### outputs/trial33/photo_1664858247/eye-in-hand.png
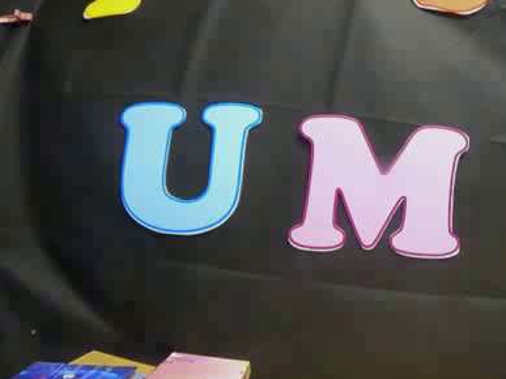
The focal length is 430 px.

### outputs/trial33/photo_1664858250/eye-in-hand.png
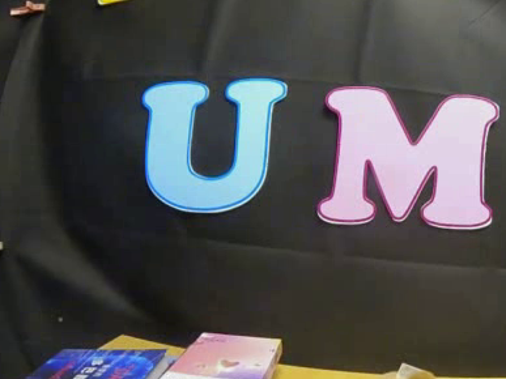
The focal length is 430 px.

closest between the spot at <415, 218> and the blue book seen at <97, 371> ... The blue book seen at <97, 371>
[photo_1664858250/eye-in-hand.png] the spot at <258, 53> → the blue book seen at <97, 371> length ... 78.4 centimetres
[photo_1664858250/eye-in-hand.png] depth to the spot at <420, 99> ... 81.5 centimetres
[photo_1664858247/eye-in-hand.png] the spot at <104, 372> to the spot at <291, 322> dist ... 42.3 centimetres
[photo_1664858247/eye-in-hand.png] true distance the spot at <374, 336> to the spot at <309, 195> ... 36.6 centimetres
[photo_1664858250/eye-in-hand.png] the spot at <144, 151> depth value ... 98.4 centimetres
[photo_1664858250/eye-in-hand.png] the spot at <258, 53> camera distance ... 90.3 centimetres
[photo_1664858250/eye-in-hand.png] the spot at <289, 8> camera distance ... 89.0 centimetres
